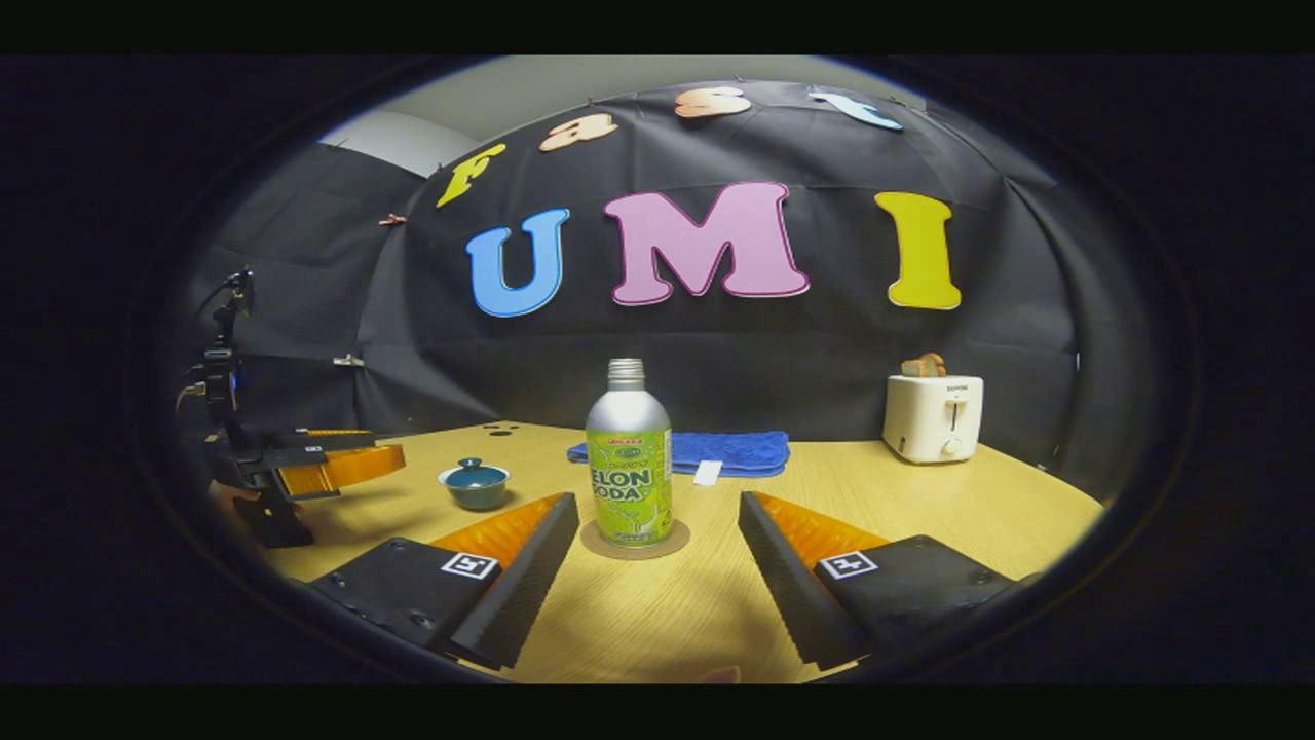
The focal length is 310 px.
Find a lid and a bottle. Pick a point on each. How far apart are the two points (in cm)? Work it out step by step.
Lid: at (477, 476), depth ≈ 30.8 cm
Bottle: at (628, 428), depth ≈ 22.2 cm
Difference across the image ≈ 20.9 cm
Depth difference = 30.8 - 22.2 = 8.6 cm
Distance = √(difference across the image² + depth difference²) = √(20.9² + 8.6²) = 22.6 cm
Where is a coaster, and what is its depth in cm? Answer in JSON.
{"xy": [591, 538], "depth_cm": 25.6}
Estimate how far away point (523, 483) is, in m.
0.39
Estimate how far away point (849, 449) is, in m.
0.46
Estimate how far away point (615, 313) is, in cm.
58.9
